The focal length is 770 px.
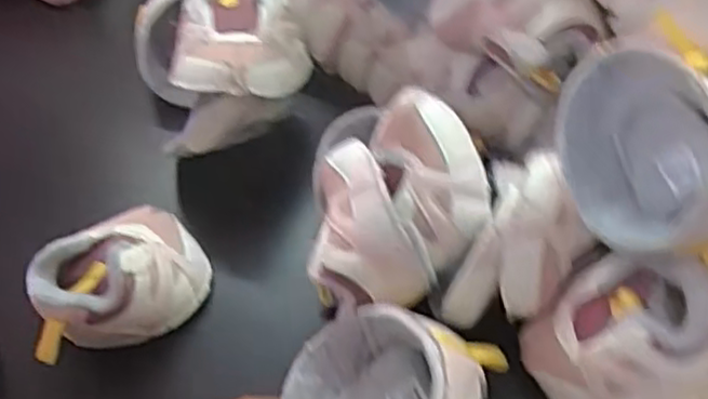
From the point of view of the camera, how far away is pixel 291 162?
596 mm

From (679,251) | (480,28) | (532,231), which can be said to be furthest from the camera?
(480,28)

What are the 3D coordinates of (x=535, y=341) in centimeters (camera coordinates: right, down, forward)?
(10.6, 8.2, 44.9)

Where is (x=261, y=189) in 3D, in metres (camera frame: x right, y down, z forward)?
(-0.072, -0.008, 0.605)

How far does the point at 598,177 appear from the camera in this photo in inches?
16.65

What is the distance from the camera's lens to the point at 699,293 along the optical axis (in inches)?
15.29

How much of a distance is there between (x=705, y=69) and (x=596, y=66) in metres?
0.054

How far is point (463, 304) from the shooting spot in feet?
1.463

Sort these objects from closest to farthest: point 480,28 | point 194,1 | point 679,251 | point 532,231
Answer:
point 679,251 < point 532,231 < point 480,28 < point 194,1

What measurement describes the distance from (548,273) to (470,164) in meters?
0.078

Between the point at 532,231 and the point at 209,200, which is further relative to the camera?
the point at 209,200

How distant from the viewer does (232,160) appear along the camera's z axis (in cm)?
60.4

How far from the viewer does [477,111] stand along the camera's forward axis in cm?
55.6

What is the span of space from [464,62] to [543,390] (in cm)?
23.4

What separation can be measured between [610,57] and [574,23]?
62 millimetres

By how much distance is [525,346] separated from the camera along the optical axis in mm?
457

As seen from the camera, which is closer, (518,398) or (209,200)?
(518,398)

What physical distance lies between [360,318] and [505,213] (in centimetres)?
10.1

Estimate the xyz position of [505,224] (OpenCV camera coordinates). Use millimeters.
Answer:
(84, 14, 428)

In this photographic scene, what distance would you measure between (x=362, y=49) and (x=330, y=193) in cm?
17.4

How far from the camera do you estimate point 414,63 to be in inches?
22.63

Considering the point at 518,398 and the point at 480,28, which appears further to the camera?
the point at 480,28

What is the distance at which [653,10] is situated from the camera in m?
0.424
